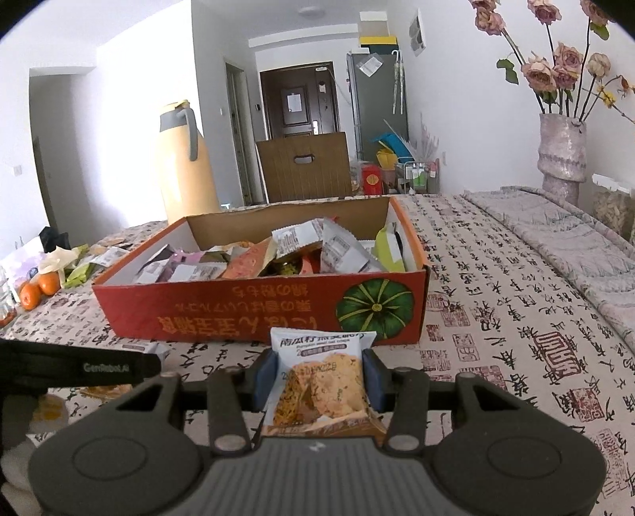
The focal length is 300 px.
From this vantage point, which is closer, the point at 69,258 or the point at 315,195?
the point at 69,258

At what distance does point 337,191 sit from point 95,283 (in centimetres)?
112.0

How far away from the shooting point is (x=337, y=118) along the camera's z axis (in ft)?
13.556

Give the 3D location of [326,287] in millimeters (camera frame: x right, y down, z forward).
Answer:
(5, 0, 209)

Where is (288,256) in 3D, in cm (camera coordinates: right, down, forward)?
(-2.8, -2.7, 26.7)

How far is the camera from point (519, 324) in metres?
0.230

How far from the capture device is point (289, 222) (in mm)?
419

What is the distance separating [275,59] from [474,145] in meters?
4.065

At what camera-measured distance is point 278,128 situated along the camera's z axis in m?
4.283

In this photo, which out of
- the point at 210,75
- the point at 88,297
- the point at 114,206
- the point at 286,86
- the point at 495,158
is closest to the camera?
the point at 88,297

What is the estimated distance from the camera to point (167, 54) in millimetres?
1935

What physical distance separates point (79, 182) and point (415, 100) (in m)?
3.918

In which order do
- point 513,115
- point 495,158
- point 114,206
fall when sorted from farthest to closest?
1. point 114,206
2. point 495,158
3. point 513,115

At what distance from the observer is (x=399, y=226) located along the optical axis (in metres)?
0.310

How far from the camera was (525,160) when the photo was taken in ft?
2.553

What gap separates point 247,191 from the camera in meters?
3.553

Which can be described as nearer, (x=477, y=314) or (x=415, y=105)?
(x=477, y=314)

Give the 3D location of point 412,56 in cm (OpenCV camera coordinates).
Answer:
(80.1, -197.8, 187.0)

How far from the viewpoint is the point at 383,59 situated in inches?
89.46

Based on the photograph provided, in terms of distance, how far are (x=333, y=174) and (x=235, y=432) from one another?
1264 mm

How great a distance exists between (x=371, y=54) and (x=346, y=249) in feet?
10.239

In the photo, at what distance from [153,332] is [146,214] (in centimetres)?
321.6

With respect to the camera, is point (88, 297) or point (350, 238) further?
point (88, 297)
